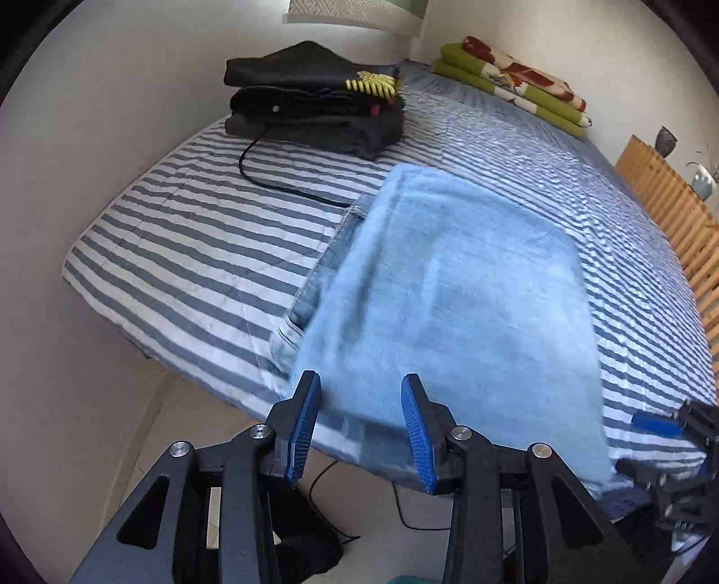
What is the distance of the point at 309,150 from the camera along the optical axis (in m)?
0.342

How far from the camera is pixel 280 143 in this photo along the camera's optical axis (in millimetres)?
350

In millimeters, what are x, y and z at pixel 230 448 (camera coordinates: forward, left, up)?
(67, 37, -41)

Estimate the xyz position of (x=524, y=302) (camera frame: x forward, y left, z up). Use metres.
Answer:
(0.181, -0.124, 0.003)

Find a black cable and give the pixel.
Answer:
(281,188)

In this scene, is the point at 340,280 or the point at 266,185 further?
the point at 266,185

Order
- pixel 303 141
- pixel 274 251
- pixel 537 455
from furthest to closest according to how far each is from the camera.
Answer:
pixel 303 141 → pixel 274 251 → pixel 537 455

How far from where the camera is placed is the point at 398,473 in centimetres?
14.0

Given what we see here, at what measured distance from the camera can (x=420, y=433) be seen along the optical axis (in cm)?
8.3

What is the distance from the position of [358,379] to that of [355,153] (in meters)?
0.313

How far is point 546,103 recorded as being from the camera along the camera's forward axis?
82.7 centimetres

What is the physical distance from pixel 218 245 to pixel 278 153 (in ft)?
0.591

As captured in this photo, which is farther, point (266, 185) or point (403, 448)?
point (266, 185)

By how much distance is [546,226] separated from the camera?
0.745 feet

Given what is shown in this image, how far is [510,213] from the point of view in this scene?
0.227m

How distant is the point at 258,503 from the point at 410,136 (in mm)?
503

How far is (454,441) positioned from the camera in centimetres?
7.3

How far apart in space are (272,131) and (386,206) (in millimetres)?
254
